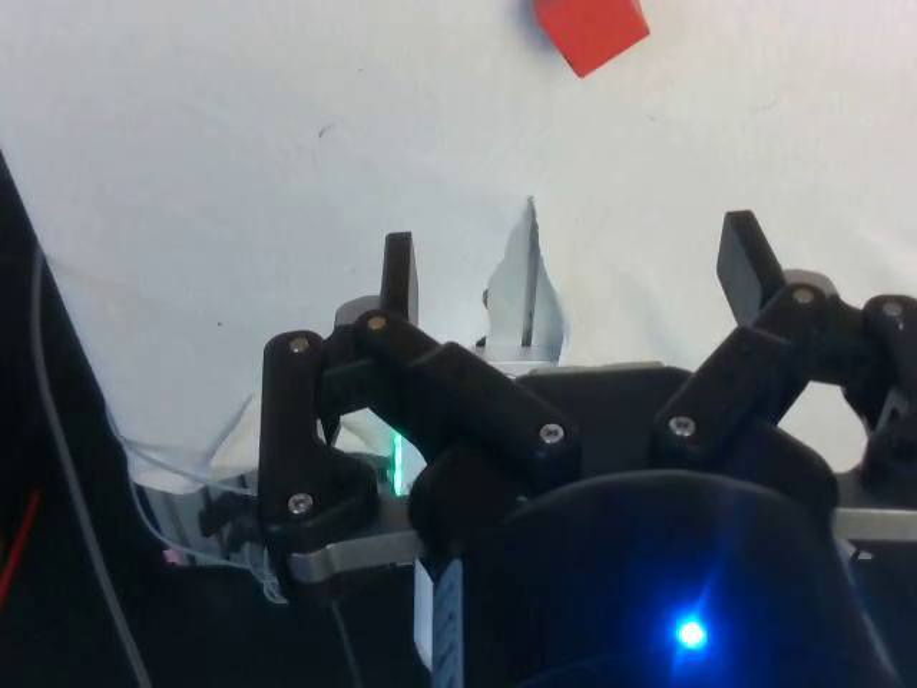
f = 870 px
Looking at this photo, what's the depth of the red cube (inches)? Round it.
20 inches, roughly.
